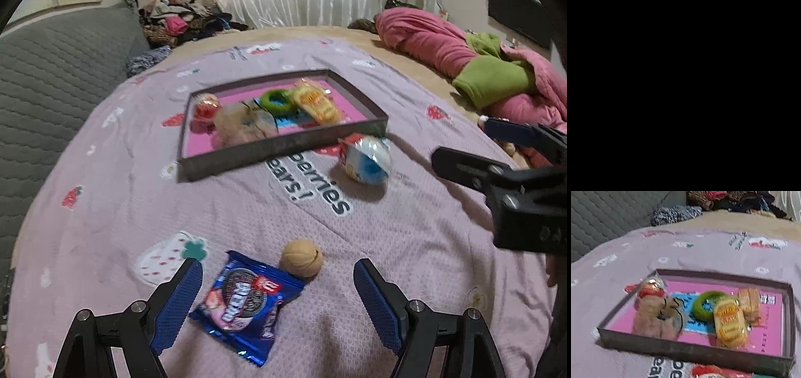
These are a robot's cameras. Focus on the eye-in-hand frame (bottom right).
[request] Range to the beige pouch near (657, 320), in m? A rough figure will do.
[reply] Roughly 0.34 meters.
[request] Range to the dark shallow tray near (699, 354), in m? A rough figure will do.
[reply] Roughly 0.28 meters.
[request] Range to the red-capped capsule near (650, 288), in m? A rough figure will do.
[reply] Roughly 0.41 meters.
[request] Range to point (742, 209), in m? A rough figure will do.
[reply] Roughly 1.80 meters.
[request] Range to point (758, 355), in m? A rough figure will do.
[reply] Roughly 0.25 meters.
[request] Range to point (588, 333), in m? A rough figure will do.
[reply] Roughly 0.37 meters.
